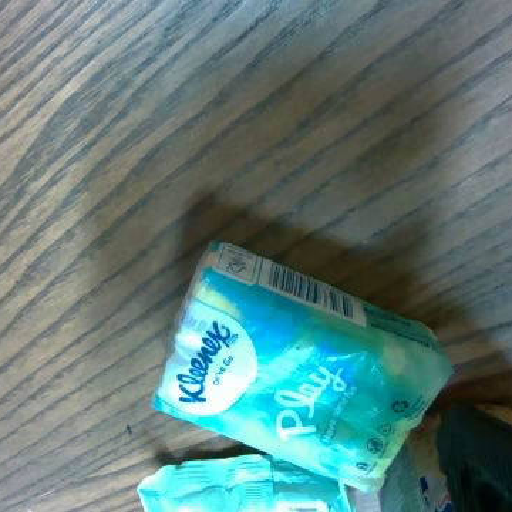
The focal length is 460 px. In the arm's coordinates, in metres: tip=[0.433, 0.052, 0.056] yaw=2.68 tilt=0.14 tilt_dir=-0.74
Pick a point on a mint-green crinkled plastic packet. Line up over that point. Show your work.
Mint-green crinkled plastic packet: pixel (303, 371)
Where the gripper would land: (236, 334)
Gap right in the image ≈ 0.018 m
Gap up in the image ≈ -0.010 m
Image right, in the arm's axes = (cos(yaw), sin(yaw)) = (cos(2.68), sin(2.68)) = (-0.895, 0.445)
Image up, in the arm's axes = (-sin(yaw), cos(yaw)) = (-0.445, -0.895)
Move = gap right × image right + gap up × image up = 0.018 × (-0.895, 0.445) + (-0.010) × (-0.445, -0.895) = (-0.012, 0.017) m
Goal = tip + move = (0.433, 0.052) + (-0.012, 0.017) = (0.421, 0.069) m
Length of the move = √((-0.012)² + 0.017²) = 0.021 m
Lined up before the move (within 0.02 m)? 0.021 ≥ 0.02, so no
